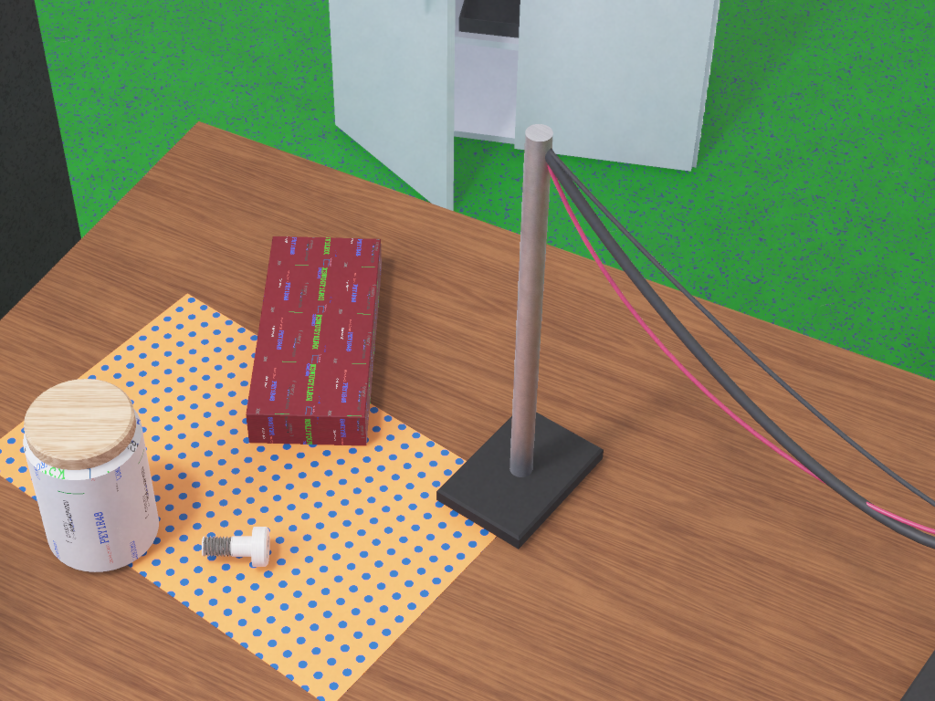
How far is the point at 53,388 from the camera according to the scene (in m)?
1.287

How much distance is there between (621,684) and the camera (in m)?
1.276

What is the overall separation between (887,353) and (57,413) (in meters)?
1.555

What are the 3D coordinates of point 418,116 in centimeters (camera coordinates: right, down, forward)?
(-7.4, -35.4, 265.1)

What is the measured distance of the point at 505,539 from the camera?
1.360 m

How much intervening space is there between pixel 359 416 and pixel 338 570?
132 millimetres

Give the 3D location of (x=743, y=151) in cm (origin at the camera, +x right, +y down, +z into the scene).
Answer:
(44.8, -32.4, 284.8)

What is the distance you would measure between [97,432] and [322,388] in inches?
8.83

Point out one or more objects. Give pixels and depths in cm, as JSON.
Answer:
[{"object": "box", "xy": [316, 342], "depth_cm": 146.0}]

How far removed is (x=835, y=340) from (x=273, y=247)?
1237 millimetres

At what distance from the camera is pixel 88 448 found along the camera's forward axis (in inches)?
49.11

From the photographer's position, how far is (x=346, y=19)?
2686 mm

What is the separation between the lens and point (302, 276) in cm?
151.6

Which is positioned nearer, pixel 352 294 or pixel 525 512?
pixel 525 512

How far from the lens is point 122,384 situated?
147.4 centimetres

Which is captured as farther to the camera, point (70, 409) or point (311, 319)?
point (311, 319)

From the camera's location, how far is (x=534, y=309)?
4.120ft
